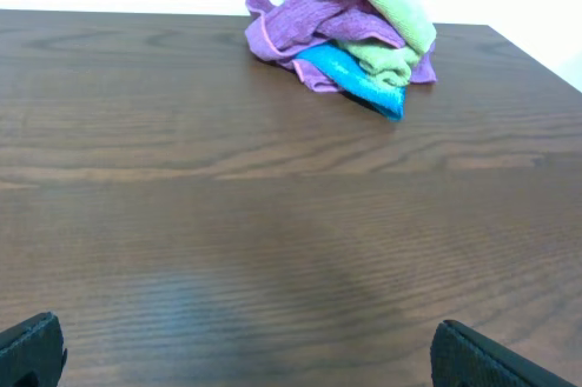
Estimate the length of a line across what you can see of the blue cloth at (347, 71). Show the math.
Actual size ≈ 12.4 cm
Edge pixels: (310, 47), (403, 107)
Apparent size = √((403 - 310)² + (107 - 47)²) = 111 px
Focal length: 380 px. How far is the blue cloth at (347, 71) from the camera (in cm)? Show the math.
Depth = focal length × actual size / apparent size = 380 × 12.4 / 111 = 42.5 cm
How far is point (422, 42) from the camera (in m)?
0.399
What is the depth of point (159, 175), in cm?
32.1
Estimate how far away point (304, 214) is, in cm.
30.6
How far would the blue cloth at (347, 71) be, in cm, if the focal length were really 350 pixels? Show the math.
Depth = focal length × actual size / apparent size = 350 × 12.4 / 111 = 39.1 cm
